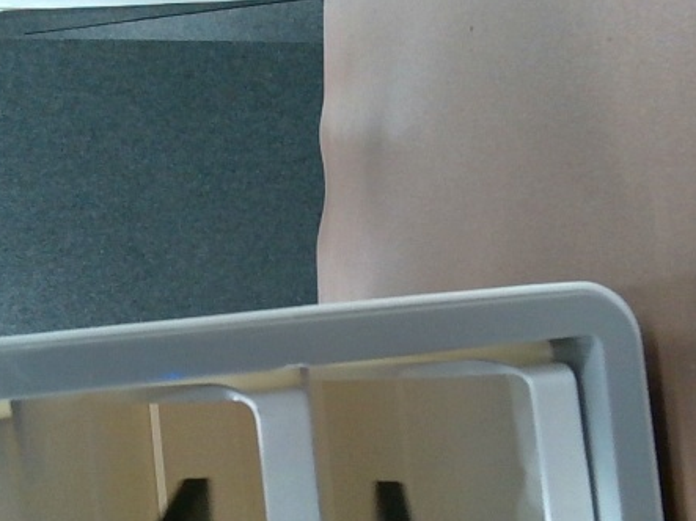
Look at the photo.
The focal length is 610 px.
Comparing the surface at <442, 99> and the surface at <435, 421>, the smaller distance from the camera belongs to the surface at <435, 421>.
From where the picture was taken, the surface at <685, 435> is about 14.0 centimeters away.
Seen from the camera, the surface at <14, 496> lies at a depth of 11.9 centimeters.
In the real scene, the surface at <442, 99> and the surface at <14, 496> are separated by 22.2 centimeters, point to point.
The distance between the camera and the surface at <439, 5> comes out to 27.2 centimeters.
